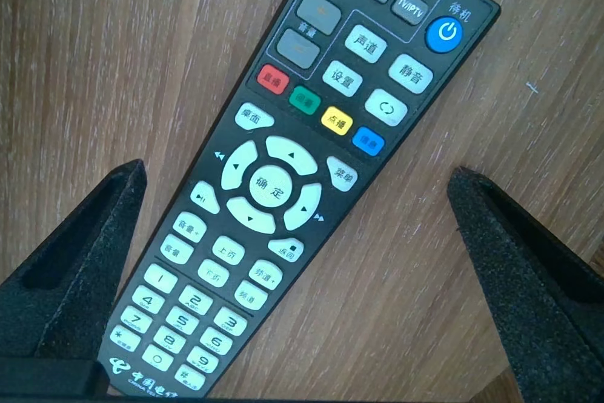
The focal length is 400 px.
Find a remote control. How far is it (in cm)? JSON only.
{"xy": [377, 28], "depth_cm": 10.1}
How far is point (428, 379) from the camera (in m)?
0.157
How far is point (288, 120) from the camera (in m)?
0.113
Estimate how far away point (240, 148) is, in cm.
11.8
